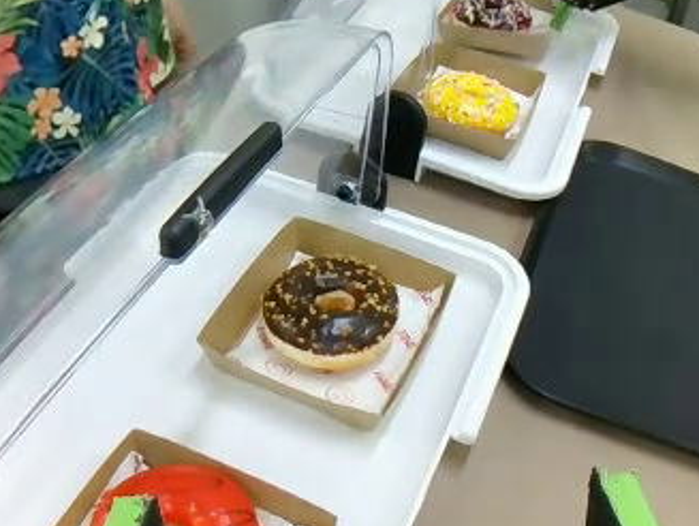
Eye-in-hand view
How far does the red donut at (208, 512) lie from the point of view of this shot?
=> 15.2 inches.
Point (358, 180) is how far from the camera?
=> It's 22.9 inches away.
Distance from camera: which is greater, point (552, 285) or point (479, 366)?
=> Farther: point (552, 285)
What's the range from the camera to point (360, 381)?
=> About 19.9 inches.
